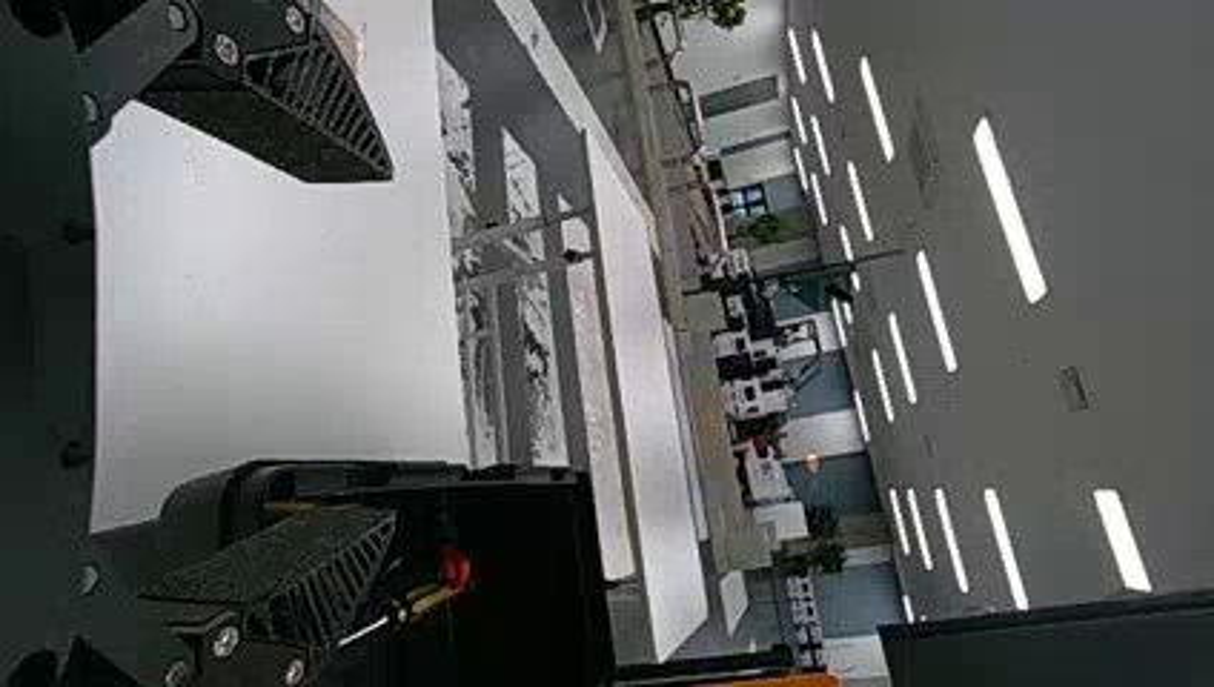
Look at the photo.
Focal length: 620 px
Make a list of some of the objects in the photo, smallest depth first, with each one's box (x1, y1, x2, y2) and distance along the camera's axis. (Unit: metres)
1. ceiling light: [1094, 489, 1151, 593], 3.475 m
2. ceiling light: [973, 117, 1048, 303], 4.056 m
3. ceiling light: [985, 489, 1028, 610], 5.557 m

